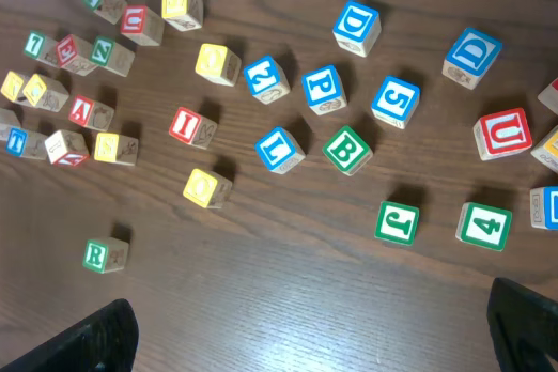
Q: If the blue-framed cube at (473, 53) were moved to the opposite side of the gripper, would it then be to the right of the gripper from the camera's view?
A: no
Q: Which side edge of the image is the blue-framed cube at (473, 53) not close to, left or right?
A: left
